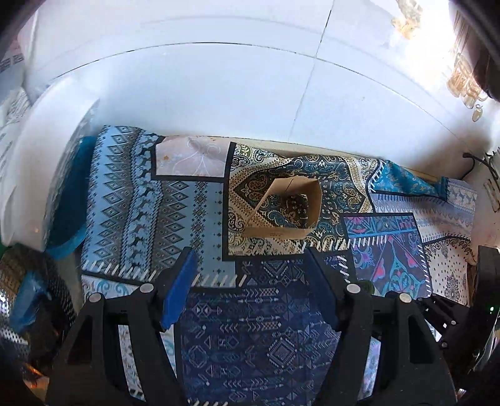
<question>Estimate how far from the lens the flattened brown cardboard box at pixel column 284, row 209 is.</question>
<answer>0.244 metres</answer>
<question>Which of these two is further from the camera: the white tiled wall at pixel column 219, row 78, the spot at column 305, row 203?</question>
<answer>the spot at column 305, row 203</answer>
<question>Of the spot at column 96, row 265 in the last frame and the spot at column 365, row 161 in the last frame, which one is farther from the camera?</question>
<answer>the spot at column 365, row 161 in the last frame</answer>
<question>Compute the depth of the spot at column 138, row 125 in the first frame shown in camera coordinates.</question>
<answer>0.186 metres</answer>
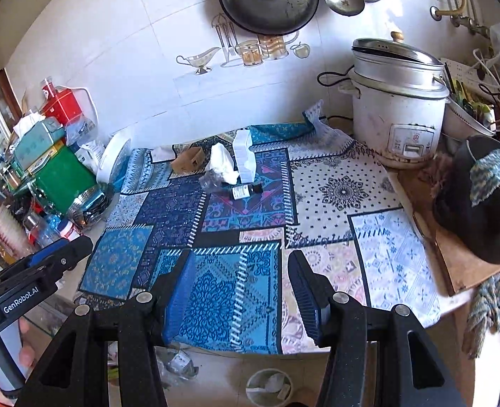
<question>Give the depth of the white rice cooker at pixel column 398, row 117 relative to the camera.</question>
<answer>0.329 metres</answer>
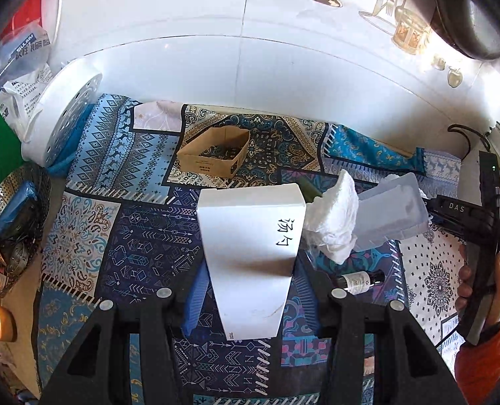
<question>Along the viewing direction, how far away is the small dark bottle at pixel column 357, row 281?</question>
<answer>0.193 metres</answer>
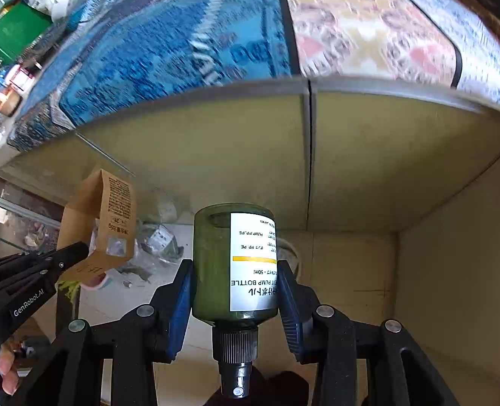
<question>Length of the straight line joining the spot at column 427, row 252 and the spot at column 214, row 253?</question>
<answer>0.599 metres</answer>
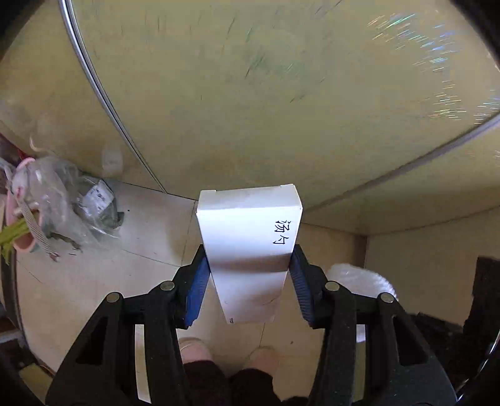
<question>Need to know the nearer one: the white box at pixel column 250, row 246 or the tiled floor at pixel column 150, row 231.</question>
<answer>the white box</answer>
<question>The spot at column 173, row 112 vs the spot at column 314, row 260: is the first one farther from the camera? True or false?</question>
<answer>false</answer>
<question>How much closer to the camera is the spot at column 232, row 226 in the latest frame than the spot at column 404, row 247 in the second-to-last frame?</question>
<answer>0.530 metres</answer>
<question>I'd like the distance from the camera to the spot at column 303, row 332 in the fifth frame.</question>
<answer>0.509 metres</answer>
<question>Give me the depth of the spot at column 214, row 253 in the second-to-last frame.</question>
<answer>0.100 metres</answer>
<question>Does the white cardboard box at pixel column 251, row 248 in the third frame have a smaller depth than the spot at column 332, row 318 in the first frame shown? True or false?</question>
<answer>false</answer>
